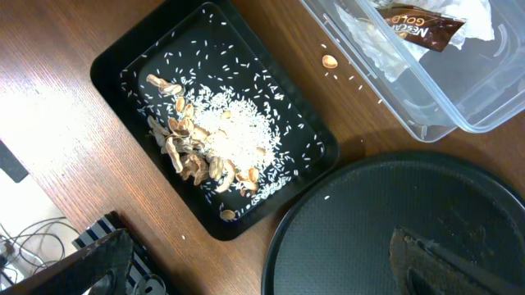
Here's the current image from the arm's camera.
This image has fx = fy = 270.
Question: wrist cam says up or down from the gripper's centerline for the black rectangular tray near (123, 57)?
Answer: up

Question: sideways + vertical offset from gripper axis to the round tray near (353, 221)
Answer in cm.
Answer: 11.9 right, 17.0 down

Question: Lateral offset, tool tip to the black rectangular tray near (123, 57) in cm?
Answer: 17.7 left

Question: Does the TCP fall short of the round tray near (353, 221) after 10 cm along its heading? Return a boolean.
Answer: true

